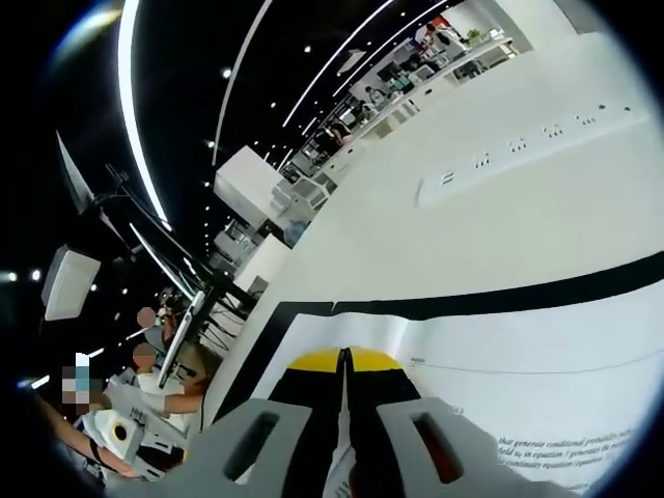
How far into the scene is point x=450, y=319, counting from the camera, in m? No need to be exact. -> 0.09 m
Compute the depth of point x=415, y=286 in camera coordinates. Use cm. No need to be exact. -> 14 cm
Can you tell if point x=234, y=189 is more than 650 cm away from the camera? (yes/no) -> No
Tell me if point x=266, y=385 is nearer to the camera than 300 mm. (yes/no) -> Yes
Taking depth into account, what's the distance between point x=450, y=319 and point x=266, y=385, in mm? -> 206 mm
